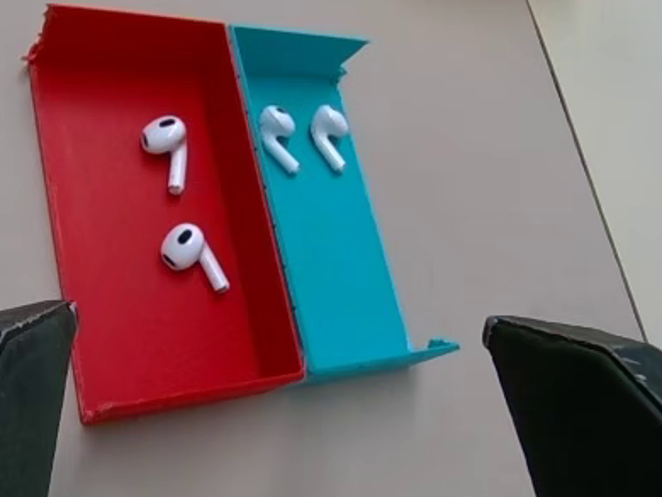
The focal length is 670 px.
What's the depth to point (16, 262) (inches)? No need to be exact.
9 in.
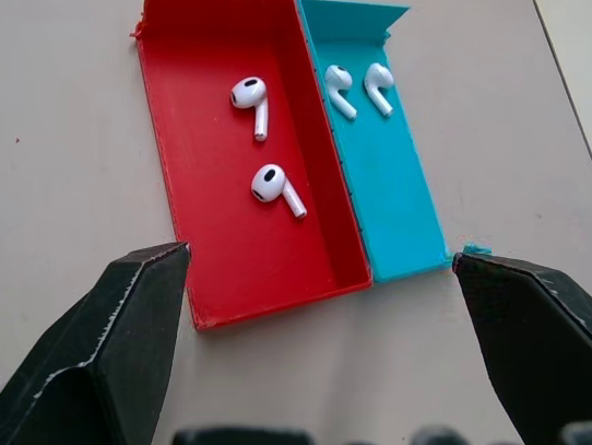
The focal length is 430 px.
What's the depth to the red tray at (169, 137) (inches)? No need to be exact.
8 in.
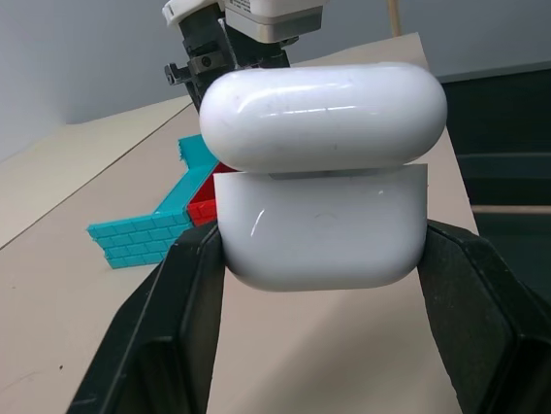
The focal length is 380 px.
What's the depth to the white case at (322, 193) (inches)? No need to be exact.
3 in.
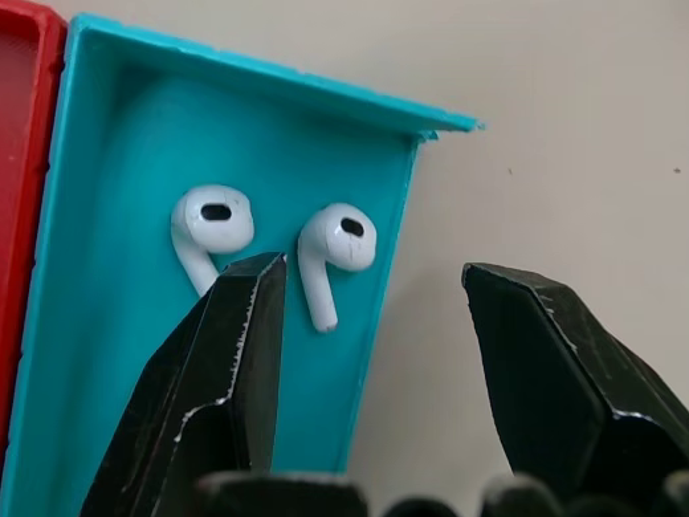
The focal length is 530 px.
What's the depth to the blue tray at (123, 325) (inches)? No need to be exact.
5 in.
